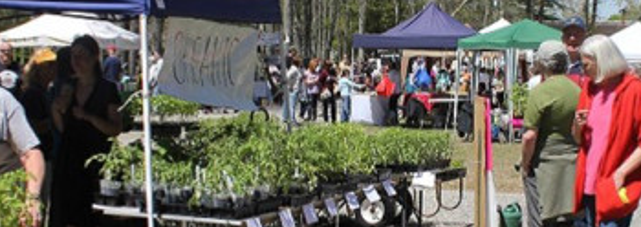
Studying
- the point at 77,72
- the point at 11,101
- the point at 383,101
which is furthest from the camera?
the point at 383,101

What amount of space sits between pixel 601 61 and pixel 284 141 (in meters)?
1.88

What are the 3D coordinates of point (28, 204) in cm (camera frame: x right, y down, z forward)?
(-123, 38, 478)

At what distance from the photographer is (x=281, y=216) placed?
5.93 meters

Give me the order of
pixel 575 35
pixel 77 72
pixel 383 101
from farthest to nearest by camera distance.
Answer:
1. pixel 383 101
2. pixel 575 35
3. pixel 77 72

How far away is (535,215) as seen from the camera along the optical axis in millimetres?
7225

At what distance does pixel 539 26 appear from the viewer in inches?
770

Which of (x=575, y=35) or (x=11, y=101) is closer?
(x=11, y=101)

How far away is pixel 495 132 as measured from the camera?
20849 millimetres

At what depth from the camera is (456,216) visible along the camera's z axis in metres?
11.0

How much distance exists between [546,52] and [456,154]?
10003 millimetres

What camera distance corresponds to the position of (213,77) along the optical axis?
7.09 meters

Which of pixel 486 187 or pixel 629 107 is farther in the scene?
pixel 486 187

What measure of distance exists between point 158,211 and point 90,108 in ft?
3.82

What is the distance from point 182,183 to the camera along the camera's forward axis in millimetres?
5819

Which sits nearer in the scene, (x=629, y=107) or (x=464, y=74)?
(x=629, y=107)

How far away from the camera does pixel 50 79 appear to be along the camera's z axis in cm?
815

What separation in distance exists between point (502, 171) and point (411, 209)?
630 cm

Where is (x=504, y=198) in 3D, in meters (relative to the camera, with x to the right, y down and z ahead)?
(2.09, 0.97, 12.47)

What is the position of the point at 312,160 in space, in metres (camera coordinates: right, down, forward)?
(-0.04, 0.27, 6.48)

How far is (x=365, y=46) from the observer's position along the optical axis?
2537cm

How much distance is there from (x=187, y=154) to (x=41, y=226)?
1502 millimetres

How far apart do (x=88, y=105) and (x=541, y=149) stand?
2795mm
